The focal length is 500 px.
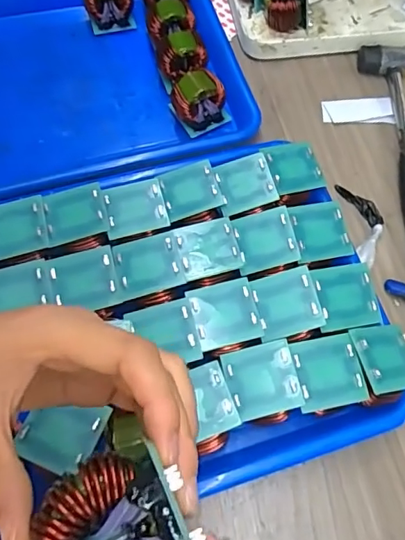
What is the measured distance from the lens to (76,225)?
386mm

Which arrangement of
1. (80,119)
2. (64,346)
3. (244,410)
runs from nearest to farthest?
(64,346), (244,410), (80,119)

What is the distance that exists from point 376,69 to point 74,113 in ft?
1.036

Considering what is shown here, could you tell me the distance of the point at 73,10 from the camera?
53.1cm

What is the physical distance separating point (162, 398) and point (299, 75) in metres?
0.436

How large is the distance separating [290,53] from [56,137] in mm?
259

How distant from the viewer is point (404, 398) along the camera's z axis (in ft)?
1.171

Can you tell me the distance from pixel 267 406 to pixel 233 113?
27.7 cm

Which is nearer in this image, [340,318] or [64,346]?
[64,346]

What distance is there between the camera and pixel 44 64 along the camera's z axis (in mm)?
519

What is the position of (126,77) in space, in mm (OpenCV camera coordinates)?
(-79, -202, 507)

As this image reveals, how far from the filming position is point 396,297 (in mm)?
409

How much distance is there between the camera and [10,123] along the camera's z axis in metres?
0.488

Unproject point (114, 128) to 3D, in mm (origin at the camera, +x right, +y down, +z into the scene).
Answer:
(-86, -140, 484)

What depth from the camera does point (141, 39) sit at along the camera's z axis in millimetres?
520

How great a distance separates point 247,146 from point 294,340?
6.97 inches

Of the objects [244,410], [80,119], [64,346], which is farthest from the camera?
[80,119]

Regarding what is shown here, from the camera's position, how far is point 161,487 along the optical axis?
6.64 inches

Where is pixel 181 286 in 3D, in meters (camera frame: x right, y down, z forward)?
(-0.014, 0.010, 0.369)

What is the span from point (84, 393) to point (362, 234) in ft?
0.955

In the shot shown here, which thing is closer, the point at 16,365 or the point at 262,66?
the point at 16,365

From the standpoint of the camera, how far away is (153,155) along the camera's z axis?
1.439 ft

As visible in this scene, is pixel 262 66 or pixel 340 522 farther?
pixel 262 66
